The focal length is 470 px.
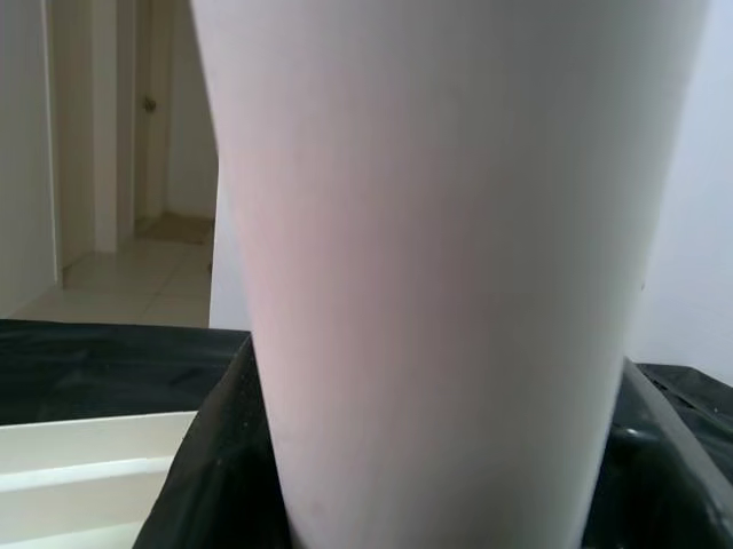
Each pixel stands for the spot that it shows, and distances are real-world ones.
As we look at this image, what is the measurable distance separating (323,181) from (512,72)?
0.021 metres

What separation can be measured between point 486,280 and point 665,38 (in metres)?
0.029

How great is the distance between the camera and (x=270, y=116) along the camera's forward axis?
49 millimetres

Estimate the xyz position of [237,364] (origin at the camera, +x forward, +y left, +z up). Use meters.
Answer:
(0.070, 0.020, -0.014)

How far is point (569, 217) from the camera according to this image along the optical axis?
51 mm

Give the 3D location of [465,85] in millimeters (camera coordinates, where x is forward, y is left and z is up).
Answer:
(44, -9, 18)

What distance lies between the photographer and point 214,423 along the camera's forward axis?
61 mm

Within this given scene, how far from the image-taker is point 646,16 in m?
0.044

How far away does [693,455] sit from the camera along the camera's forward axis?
2.39 inches

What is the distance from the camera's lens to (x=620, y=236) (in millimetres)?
53

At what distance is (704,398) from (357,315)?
690mm

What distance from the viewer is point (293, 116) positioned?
0.157 feet

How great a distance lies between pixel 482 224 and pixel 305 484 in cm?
4.0

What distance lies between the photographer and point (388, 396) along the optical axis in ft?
0.187

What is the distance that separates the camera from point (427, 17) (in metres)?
0.042

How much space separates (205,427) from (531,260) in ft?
0.152

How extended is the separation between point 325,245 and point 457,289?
0.016 metres

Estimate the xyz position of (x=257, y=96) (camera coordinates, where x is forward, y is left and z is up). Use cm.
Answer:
(4.9, 1.2, 1.9)
